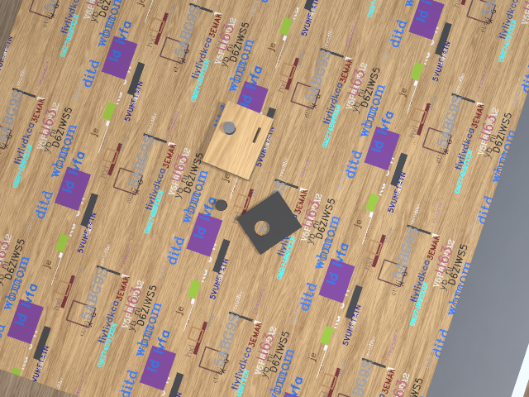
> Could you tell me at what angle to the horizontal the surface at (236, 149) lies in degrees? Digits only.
0
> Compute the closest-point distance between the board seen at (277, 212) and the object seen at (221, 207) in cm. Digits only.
3.2
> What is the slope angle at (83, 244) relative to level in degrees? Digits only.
0
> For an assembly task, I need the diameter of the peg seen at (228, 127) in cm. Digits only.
2.5
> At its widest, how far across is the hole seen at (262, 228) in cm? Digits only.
3.4
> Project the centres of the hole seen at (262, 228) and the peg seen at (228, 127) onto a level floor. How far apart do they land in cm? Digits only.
22.4
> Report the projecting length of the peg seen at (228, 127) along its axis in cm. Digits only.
1.8
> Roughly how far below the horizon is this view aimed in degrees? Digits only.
89
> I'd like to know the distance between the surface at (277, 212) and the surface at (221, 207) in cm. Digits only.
12.2
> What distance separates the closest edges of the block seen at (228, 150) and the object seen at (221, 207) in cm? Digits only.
6.0
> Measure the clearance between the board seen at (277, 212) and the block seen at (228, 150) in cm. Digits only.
5.3
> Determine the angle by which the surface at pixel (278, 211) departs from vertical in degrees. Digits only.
90
